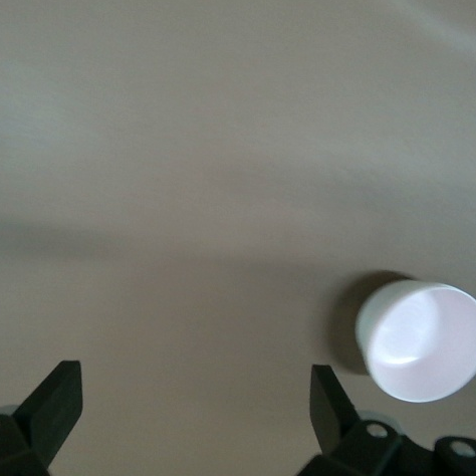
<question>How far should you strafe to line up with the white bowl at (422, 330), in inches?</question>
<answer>right by 8.5 inches</answer>
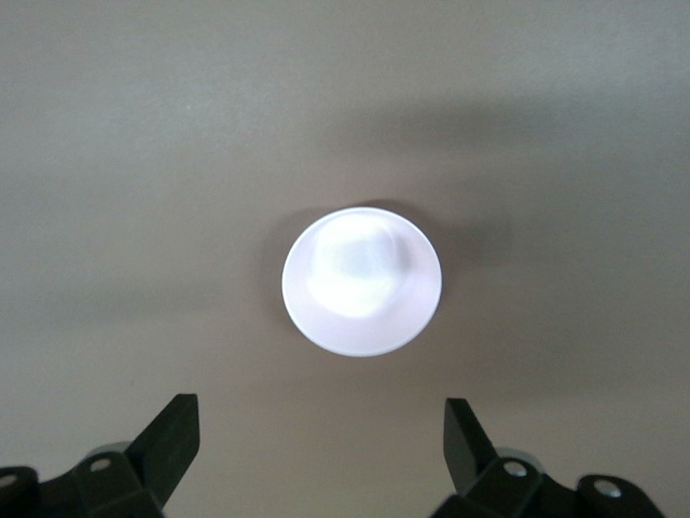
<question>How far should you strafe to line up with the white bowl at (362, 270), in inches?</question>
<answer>right by 0.9 inches</answer>
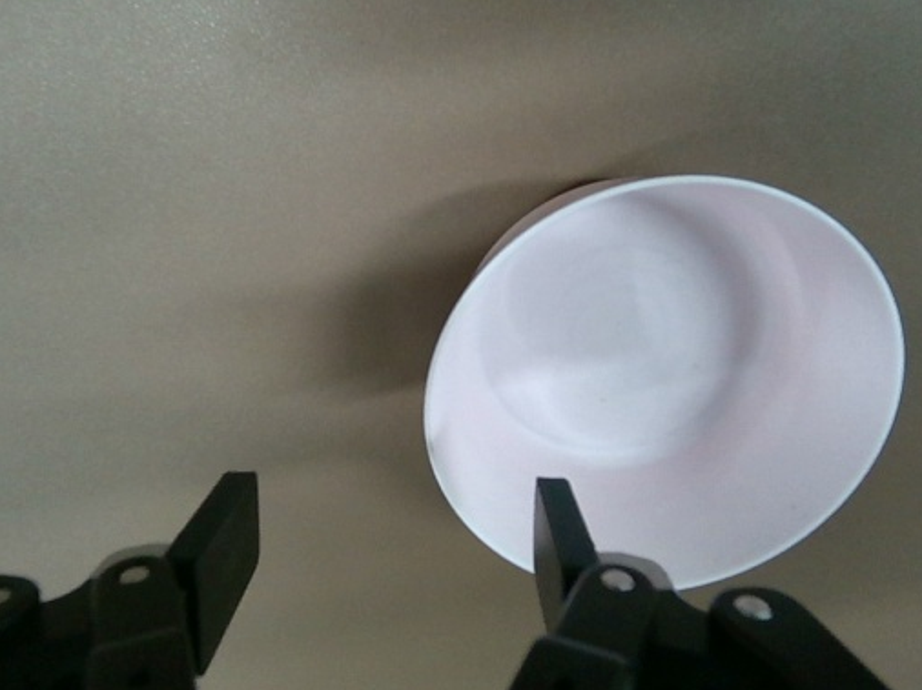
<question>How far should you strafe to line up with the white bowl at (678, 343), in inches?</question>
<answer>right by 3.2 inches</answer>
